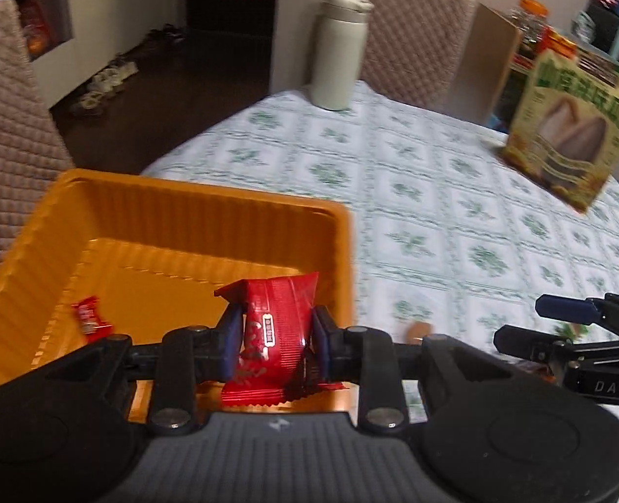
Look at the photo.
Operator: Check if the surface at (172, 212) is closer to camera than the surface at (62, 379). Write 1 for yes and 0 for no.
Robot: 0
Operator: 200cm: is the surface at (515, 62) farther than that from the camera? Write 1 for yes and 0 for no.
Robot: 0
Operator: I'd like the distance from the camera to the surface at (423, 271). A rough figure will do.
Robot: 36cm
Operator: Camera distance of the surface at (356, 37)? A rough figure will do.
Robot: 45cm
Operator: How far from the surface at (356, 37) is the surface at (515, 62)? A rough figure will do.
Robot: 70cm
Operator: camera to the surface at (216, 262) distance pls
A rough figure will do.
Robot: 33cm
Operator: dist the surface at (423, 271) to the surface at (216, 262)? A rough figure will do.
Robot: 20cm
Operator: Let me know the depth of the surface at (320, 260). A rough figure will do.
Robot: 31cm
